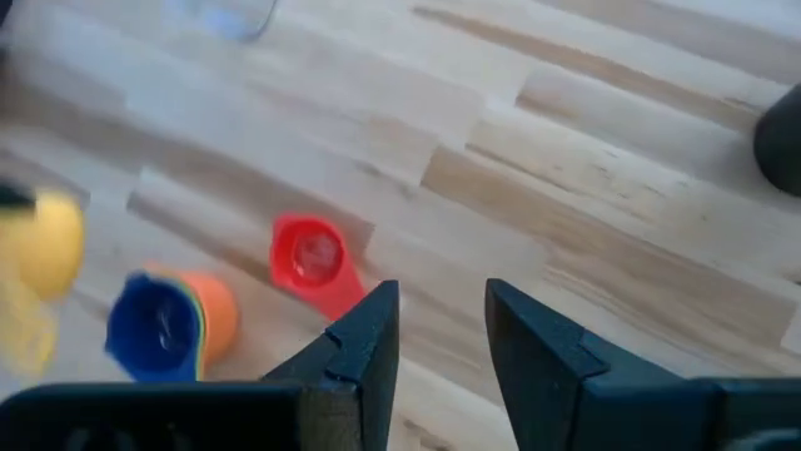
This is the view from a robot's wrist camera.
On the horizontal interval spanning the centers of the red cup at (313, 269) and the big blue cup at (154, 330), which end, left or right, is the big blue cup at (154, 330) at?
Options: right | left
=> left
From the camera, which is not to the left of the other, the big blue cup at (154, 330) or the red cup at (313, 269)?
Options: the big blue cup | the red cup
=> the red cup
